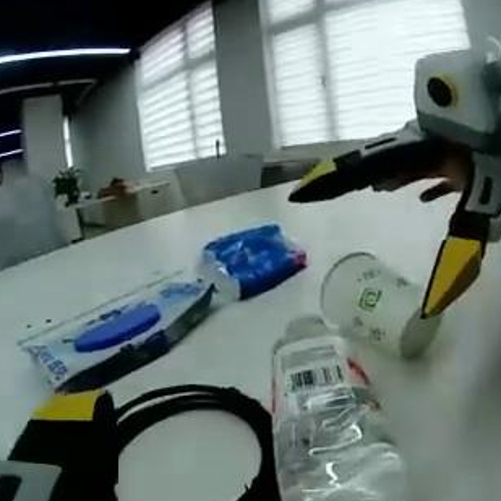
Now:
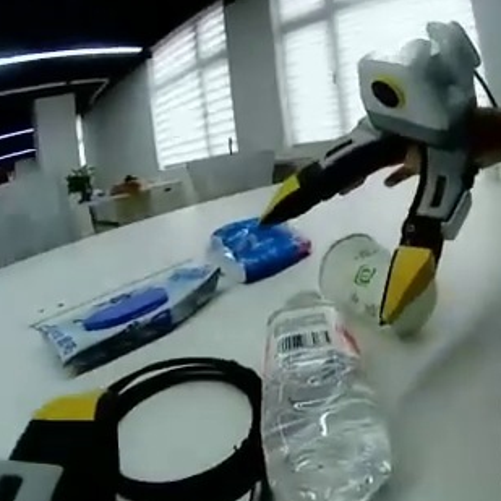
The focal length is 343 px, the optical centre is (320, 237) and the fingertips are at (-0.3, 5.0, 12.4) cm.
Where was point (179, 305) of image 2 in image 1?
[173, 326]
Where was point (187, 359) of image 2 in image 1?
[184, 386]
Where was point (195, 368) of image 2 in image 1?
[193, 397]
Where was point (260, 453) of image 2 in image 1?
[270, 491]
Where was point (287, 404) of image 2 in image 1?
[301, 445]
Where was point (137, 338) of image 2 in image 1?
[130, 361]
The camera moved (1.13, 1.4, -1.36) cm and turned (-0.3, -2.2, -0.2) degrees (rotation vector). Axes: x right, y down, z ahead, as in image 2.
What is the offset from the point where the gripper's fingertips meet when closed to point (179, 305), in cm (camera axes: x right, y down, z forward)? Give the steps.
In image 1: (173, 326)
Lens distortion: too large to triangulate
Estimated depth ≈ 32.0 cm
Right of the camera ≈ -14.2 cm
Down from the camera ≈ 6.9 cm
From the fingertips = (right, down, depth) − fingertips = (-14.2, 6.9, 32.0) − (-0.3, 5.0, 12.4) = (-13.9, 1.9, 19.6) cm
Would closing now pinch that exact spot? no
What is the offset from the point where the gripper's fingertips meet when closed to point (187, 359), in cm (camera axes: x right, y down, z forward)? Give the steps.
In image 1: (184, 386)
Lens distortion: too large to triangulate
Estimated depth ≈ 23.3 cm
Right of the camera ≈ -10.0 cm
Down from the camera ≈ 9.2 cm
From the fingertips = (right, down, depth) − fingertips = (-10.0, 9.2, 23.3) − (-0.3, 5.0, 12.4) = (-9.7, 4.2, 10.9) cm
Would closing now pinch that exact spot? no
